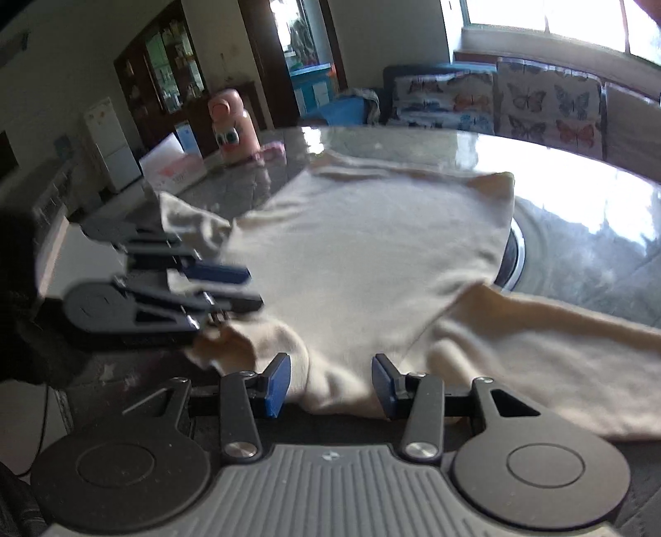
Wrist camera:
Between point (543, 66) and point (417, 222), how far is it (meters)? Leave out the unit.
1.660
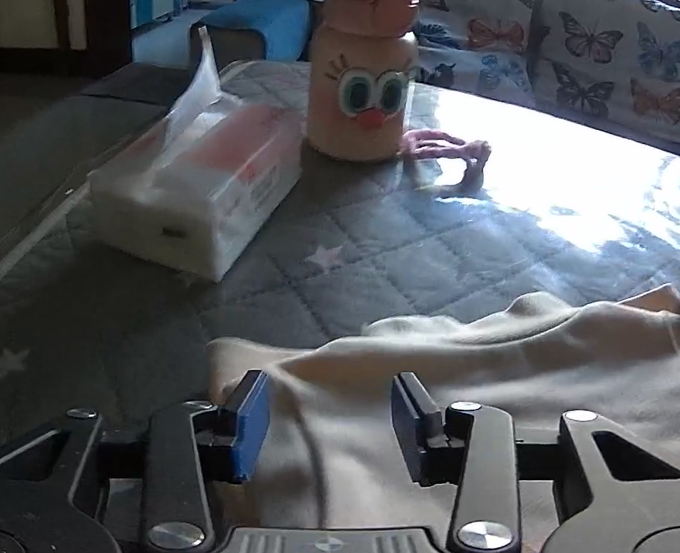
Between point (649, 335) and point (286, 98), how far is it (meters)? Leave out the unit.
0.392
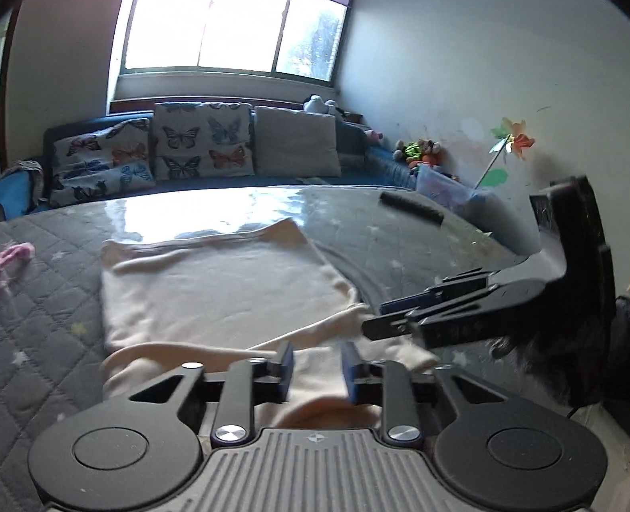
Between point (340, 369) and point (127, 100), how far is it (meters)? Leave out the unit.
2.138
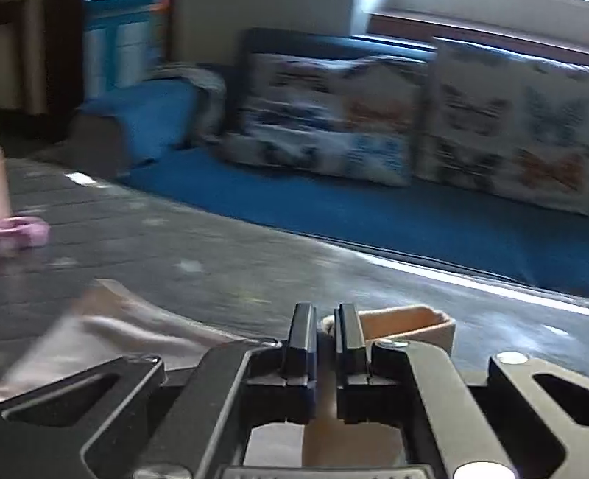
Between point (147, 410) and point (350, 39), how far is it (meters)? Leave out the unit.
1.949
